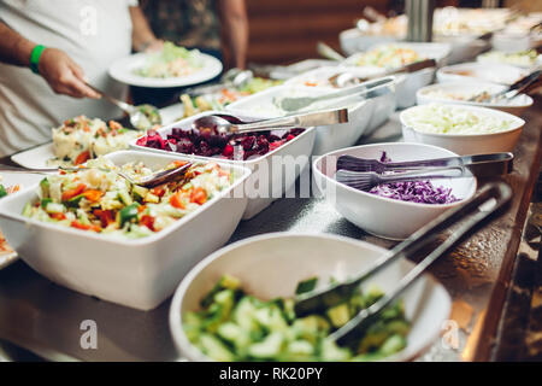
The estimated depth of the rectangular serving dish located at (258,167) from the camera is 868 mm.
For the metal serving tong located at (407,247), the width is 37 mm.
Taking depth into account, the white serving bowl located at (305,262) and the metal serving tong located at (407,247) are 111 mm apart.
